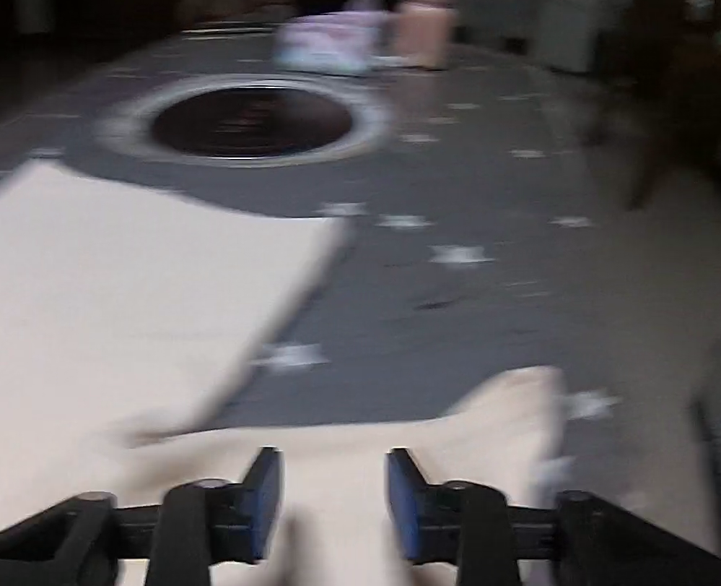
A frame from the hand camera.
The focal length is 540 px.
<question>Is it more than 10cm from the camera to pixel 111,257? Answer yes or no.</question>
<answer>yes</answer>
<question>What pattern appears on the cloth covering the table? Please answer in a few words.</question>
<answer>Scattered white stars</answer>
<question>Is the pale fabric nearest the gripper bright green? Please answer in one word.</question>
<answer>No</answer>
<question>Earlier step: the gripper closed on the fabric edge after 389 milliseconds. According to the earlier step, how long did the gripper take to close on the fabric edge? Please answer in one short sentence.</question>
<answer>The gripper took 389 milliseconds to close on the fabric edge.</answer>
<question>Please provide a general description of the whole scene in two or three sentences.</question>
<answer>A pale cream piece of fabric lies across a table dressed in a grey cloth, with two dark gripper jaws visible at the bottom edge. Farther back there is a dark round object surrounded by a lighter ring, and some blurry pastel-coloured items stand near the far end of the table.</answer>
